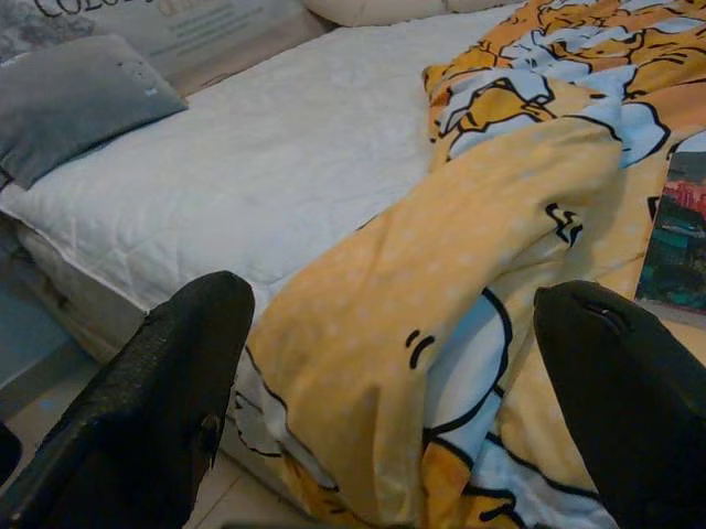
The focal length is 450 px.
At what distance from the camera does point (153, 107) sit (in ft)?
3.384

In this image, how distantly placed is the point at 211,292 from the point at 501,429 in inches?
10.96

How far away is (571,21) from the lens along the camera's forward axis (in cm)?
88.8

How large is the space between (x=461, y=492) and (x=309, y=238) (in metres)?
0.293

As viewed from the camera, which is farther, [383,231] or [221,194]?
[221,194]

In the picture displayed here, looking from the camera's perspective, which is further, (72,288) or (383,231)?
(72,288)

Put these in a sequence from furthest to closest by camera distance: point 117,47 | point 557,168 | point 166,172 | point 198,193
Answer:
point 117,47 > point 166,172 > point 198,193 > point 557,168

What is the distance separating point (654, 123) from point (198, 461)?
21.89 inches

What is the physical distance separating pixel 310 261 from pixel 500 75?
301 millimetres

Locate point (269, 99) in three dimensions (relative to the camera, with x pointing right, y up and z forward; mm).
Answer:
(-200, 369, 994)

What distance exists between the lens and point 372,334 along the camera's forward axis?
13.38 inches

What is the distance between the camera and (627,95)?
54.6 centimetres

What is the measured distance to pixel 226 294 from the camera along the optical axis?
0.297ft

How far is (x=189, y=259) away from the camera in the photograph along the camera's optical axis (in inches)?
22.18

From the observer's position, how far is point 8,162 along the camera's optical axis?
2.899 ft

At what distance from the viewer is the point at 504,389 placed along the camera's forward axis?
0.311m

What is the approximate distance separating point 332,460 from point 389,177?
0.325 meters

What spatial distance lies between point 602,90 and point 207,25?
1144mm

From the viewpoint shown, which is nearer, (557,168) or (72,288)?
(557,168)

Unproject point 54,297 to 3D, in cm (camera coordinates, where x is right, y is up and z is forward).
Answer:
(-70.2, -7.0, 102.7)

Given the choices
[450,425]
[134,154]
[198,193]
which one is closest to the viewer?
[450,425]

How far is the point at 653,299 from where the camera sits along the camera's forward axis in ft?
0.996

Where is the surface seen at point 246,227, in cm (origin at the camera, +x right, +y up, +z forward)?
(-14.1, 4.8, 56.0)
